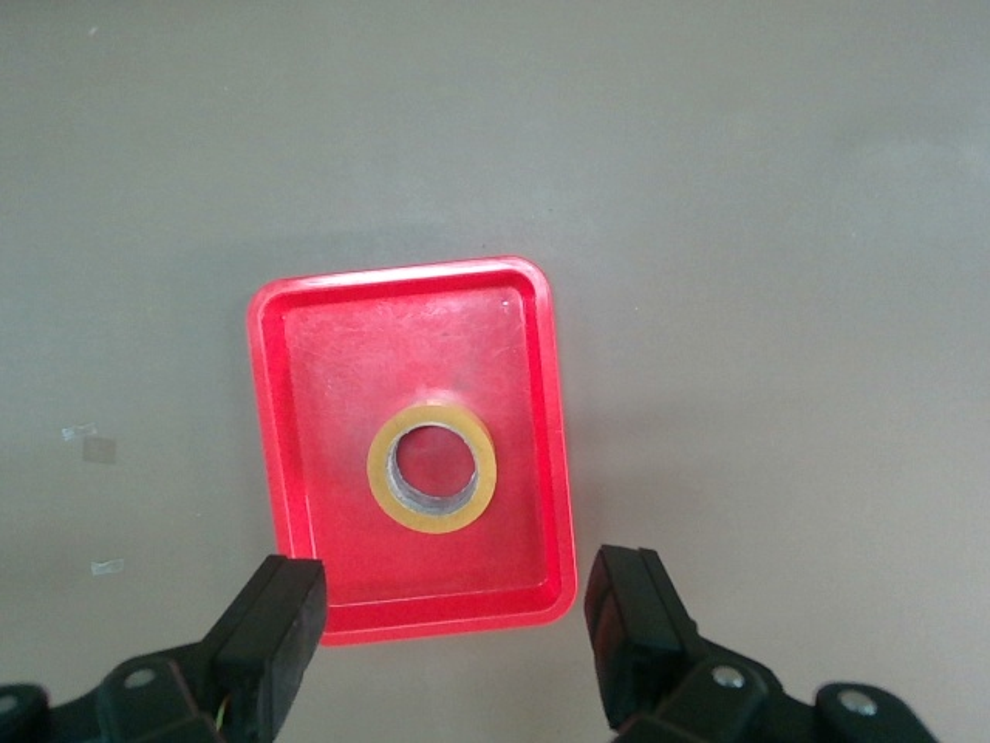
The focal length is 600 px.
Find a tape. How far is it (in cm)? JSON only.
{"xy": [427, 514], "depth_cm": 52.7}
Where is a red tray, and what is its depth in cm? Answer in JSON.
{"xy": [351, 349], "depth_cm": 55.0}
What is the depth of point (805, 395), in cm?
56.0
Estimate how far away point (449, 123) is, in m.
0.534
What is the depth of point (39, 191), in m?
0.534
